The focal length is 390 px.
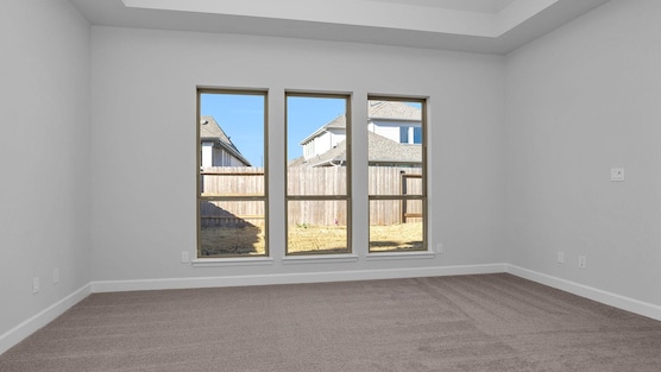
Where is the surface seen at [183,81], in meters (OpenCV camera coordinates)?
(-1.60, -1.13, 4.24)

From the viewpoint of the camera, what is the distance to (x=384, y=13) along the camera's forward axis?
429 cm

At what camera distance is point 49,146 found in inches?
123

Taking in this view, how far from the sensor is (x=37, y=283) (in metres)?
2.90

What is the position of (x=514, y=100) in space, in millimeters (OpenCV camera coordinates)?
(2267, -1056, 5011)

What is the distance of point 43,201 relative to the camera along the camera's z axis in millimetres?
3018

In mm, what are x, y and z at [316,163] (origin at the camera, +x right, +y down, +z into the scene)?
(-169, -269, 4740)

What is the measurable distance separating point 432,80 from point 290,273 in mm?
2910

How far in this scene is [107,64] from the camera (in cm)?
405

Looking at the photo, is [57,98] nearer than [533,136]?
Yes

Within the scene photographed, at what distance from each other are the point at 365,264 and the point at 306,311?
1.47 meters

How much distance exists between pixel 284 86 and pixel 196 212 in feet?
5.69

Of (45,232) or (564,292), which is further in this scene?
(564,292)

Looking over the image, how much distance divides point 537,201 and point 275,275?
3.13 m

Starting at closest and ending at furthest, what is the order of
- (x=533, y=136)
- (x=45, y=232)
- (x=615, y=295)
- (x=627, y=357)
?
1. (x=627, y=357)
2. (x=45, y=232)
3. (x=615, y=295)
4. (x=533, y=136)

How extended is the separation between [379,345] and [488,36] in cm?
367

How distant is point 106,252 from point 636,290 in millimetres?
5032

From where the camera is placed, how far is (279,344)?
2.67 meters

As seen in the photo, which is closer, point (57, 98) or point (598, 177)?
point (57, 98)

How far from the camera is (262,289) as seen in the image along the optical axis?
13.8ft

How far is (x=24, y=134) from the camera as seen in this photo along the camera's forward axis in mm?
2759

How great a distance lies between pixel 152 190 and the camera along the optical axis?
413 centimetres

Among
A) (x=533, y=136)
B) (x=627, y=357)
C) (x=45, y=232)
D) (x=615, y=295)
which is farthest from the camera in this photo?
(x=533, y=136)
